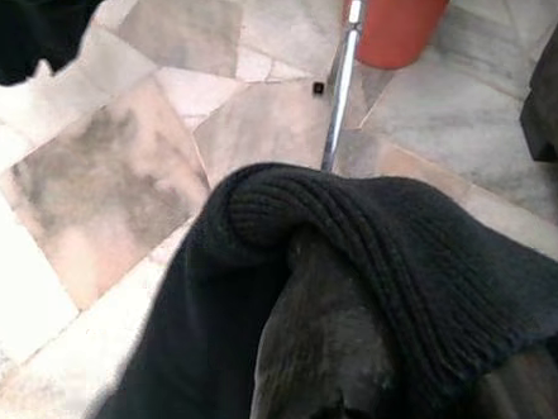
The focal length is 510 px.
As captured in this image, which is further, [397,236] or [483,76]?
[483,76]

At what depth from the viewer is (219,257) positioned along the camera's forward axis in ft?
0.304

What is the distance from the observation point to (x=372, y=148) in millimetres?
1001

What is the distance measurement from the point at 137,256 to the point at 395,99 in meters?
0.616

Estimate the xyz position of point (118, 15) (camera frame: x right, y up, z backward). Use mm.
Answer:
(-351, 423, -1135)

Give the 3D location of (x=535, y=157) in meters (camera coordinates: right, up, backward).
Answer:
(0.516, 0.104, -1.018)

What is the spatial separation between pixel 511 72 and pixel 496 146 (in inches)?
9.28

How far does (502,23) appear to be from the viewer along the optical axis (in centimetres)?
125.2

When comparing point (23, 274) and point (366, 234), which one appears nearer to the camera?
point (366, 234)

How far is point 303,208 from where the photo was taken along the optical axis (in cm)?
7.6

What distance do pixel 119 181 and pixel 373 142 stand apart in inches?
19.13

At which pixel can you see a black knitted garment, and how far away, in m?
[389,228], 0.065 m

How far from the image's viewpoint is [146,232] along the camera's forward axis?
865mm

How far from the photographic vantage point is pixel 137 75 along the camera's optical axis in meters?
1.045

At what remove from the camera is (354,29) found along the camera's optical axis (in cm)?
71.9

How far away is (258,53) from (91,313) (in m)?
0.639

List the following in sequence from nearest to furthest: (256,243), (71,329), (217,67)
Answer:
(256,243)
(71,329)
(217,67)

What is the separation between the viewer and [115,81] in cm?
103.2
